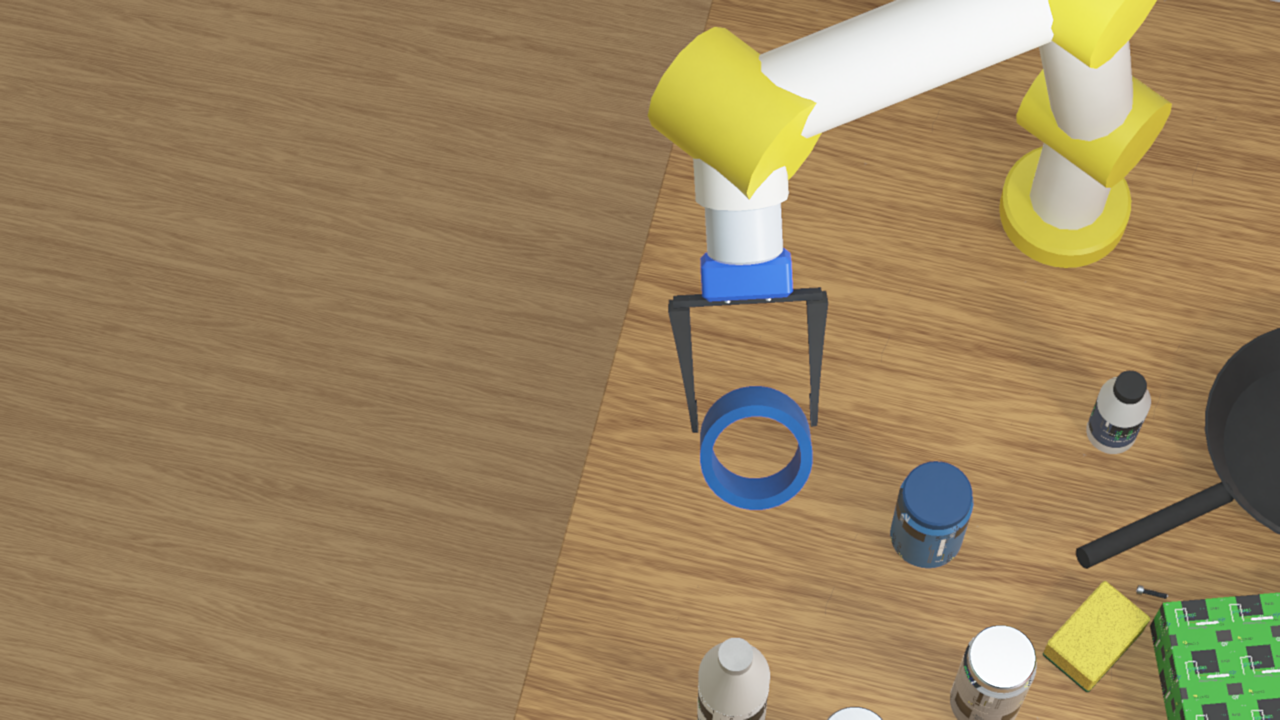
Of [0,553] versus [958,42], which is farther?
[0,553]

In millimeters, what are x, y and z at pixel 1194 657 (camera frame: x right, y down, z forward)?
(506, 272, 2111)

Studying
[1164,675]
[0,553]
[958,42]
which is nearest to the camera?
[958,42]

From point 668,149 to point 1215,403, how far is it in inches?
42.36

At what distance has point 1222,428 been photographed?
227.1 cm

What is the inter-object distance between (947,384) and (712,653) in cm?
43.3

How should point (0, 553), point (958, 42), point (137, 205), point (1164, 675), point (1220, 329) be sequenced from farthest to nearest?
1. point (137, 205)
2. point (0, 553)
3. point (1220, 329)
4. point (1164, 675)
5. point (958, 42)

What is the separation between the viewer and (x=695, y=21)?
3225 millimetres

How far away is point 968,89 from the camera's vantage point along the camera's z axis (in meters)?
2.45

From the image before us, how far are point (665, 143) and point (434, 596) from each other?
710 mm

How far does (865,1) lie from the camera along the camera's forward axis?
2502 mm

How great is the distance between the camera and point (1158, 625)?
215.9 centimetres

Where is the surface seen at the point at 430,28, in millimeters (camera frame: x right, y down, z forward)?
(-292, -463, 3226)

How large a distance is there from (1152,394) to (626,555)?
0.55 metres

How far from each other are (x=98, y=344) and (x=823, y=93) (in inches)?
57.87

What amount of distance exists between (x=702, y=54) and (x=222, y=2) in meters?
1.56

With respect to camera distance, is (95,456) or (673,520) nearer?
(673,520)

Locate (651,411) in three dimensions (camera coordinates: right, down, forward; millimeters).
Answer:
(11, 51, 2298)

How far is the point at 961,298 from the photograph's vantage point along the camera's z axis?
92.39 inches

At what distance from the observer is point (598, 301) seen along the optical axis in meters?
3.04

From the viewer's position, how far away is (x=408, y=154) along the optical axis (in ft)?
10.30

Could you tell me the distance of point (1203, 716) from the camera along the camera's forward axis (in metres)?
2.09
